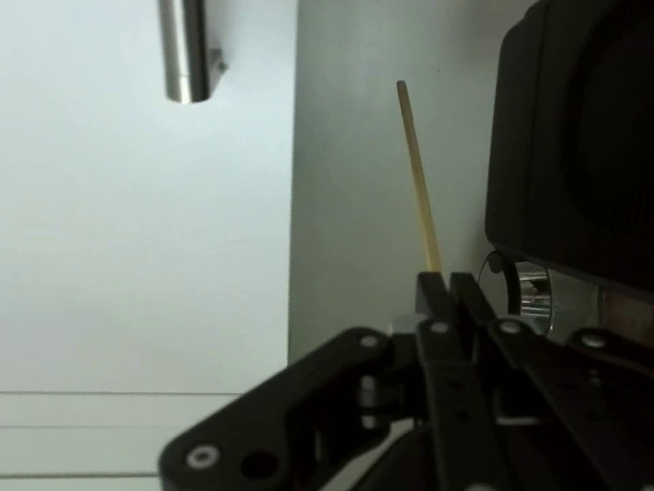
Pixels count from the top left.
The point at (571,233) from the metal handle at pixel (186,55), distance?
8.0 inches

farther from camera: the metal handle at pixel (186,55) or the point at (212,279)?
The point at (212,279)

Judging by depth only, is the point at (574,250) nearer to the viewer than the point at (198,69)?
No

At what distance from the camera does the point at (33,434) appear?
12.7 inches

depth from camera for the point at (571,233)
10.1 inches

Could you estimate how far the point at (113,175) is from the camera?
9.3 inches

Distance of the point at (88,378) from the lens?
12.0 inches

